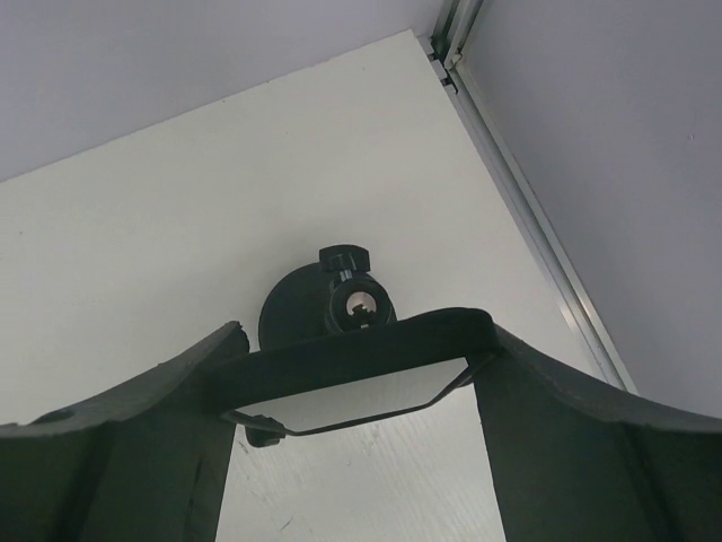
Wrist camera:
**Question:** The phone stand at <296, 307> — depth?
A. 16.4 cm
B. 7.5 cm
C. 35.8 cm
**Answer:** C

**Question:** How far is the metal frame rail at <530, 215> to the phone stand at <296, 307>?
A. 94.3 cm
B. 11.8 cm
C. 23.5 cm
D. 47.1 cm
**Answer:** C

**Question:** Compare the metal frame rail at <530, 215> with pixel <701, 350>: which one is closer to the camera?
A. pixel <701, 350>
B. the metal frame rail at <530, 215>
**Answer:** A

**Question:** Need depth of pixel <478, 197> from the camera.
A. 40.0 cm
B. 24.9 cm
**Answer:** A

